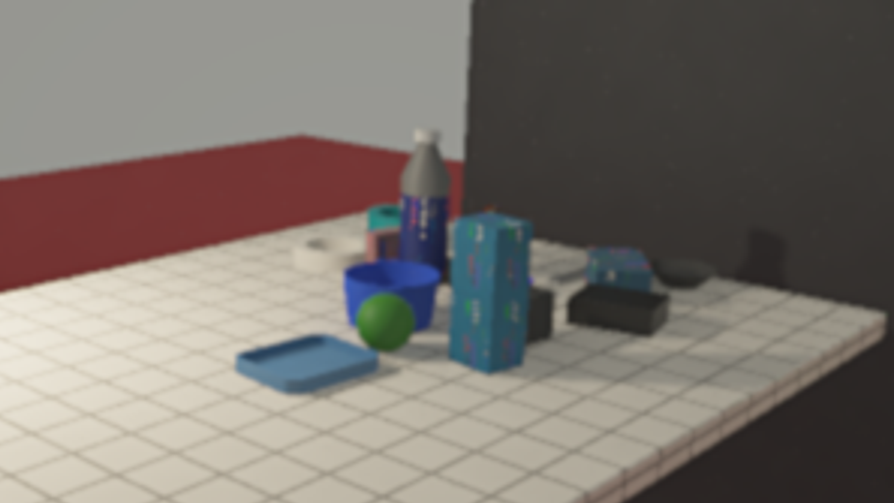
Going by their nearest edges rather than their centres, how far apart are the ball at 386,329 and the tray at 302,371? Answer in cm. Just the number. 1
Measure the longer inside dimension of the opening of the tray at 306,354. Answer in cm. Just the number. 11
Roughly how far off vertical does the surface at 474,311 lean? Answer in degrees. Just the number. 0
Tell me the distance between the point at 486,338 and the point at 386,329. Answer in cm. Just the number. 10
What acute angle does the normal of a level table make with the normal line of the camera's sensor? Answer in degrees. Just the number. 76
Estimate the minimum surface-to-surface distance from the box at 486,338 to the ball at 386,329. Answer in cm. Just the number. 4
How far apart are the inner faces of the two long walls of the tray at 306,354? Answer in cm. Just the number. 9
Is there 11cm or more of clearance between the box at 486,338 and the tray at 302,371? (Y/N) N.
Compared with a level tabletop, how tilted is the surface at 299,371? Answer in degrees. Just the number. 4
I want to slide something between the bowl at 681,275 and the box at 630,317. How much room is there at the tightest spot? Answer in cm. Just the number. 11
